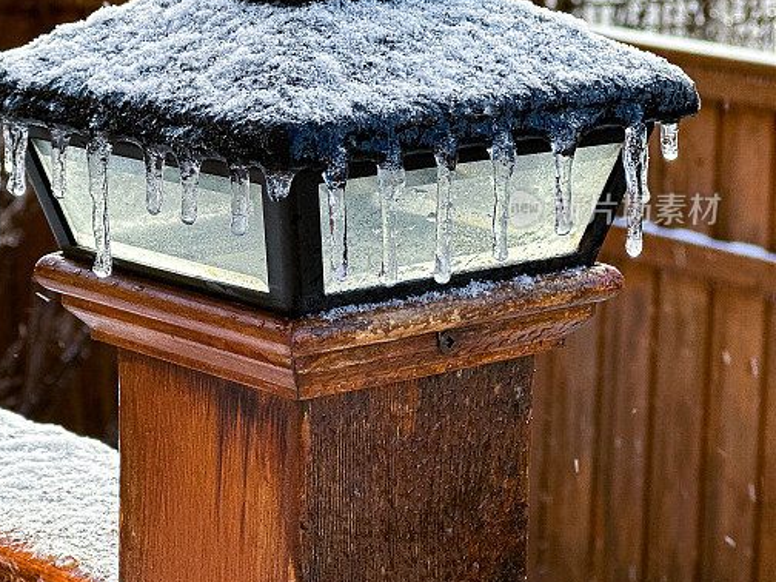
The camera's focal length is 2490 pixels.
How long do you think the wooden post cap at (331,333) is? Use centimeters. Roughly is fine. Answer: I make the wooden post cap at (331,333) about 17cm.
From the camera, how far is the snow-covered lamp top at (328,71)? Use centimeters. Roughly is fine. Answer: Looks like 72cm.
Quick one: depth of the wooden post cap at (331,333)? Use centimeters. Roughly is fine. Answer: The wooden post cap at (331,333) sits about 73cm away.
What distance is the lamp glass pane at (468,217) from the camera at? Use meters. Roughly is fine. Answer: Estimated at 0.76m.
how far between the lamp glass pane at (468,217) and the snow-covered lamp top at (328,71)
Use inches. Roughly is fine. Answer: Estimated: 3in.
